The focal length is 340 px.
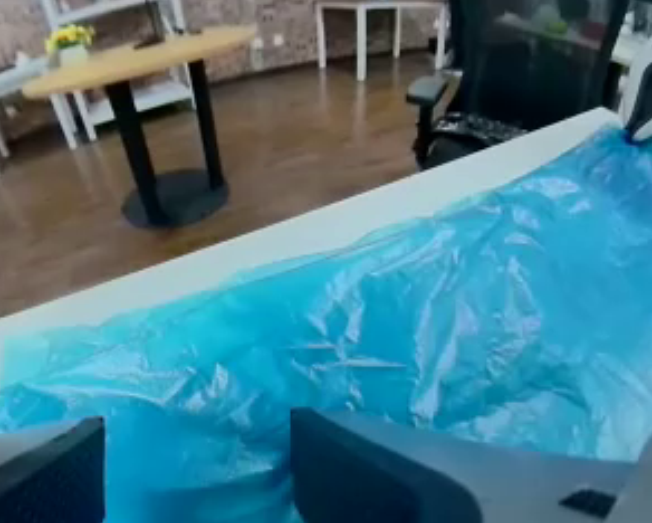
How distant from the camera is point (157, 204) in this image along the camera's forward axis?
53.04 inches

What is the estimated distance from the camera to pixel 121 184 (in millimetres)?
1679

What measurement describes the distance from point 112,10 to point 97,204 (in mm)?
2129

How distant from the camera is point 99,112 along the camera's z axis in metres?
2.30

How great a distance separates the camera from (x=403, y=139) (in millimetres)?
2164

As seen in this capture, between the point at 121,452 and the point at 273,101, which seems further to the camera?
the point at 273,101

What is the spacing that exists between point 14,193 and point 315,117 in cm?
226.3

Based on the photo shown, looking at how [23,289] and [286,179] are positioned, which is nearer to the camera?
[23,289]

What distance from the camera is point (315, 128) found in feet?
7.39

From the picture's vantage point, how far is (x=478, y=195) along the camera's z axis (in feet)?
0.77

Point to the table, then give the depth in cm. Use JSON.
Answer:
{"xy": [157, 276], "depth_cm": 16.4}

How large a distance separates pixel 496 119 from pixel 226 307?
46.95 inches

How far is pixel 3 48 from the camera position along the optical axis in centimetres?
168.8

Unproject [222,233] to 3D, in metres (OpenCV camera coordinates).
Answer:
(-0.437, -0.121, 1.400)

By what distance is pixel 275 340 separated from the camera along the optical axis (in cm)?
14.0

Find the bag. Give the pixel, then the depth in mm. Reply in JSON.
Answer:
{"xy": [470, 287], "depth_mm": 174}

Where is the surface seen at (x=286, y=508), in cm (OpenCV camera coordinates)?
(-0.7, 8.4, 10.3)

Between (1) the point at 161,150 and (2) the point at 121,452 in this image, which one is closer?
(2) the point at 121,452

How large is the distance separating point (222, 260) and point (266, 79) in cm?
360.8
